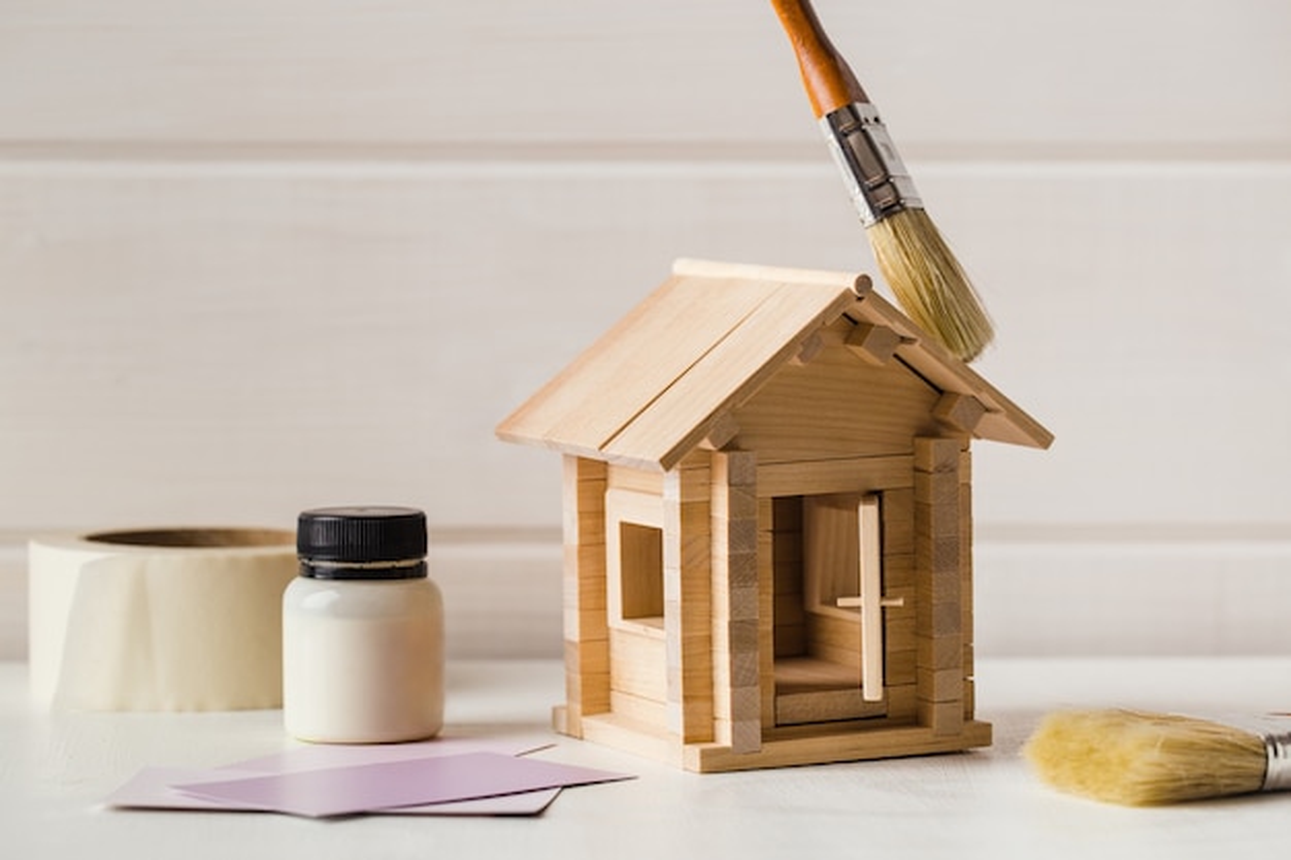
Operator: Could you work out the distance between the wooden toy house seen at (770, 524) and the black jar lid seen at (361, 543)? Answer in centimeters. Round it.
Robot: About 12 cm
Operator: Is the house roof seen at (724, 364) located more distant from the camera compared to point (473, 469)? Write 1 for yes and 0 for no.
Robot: 0
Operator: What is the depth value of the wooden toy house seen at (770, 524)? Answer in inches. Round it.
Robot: About 33 in
